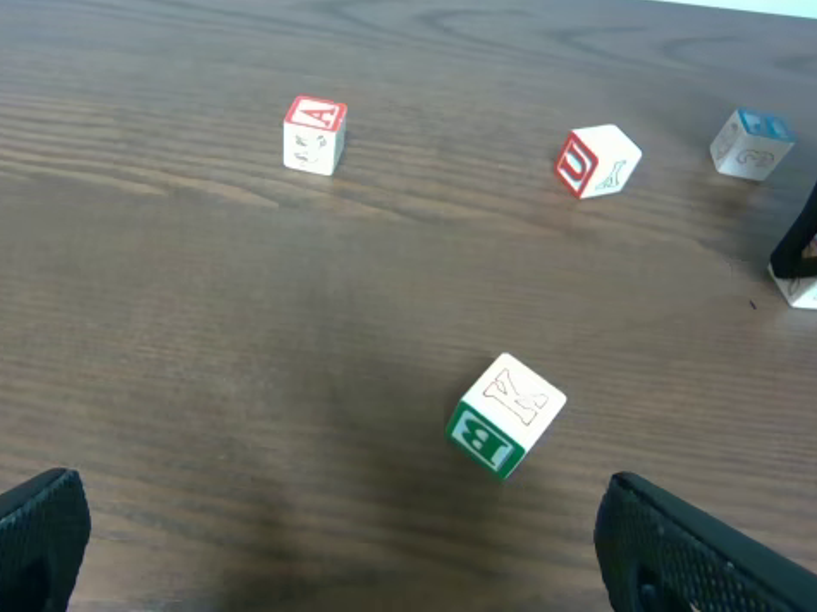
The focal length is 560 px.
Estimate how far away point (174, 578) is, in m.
0.189
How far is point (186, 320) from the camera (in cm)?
25.5
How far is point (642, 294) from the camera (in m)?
0.288
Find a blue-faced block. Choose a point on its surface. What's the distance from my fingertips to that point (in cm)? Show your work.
Where the fingertips would meet: at (331, 500), depth ~ 9.5 cm
Blue-faced block: at (750, 141), depth ~ 34.1 cm
Forward = object depth - fingertip depth = 34.1 - 9.5 = 24.6 cm
Right of the fingertips ~ 25.6 cm
Down from the fingertips ~ -13.4 cm
Total distance = sqrt(forward**2 + right**2 + down**2) = sqrt(24.6**2 + 25.6**2 + (-13.4)**2) = 37.9 cm
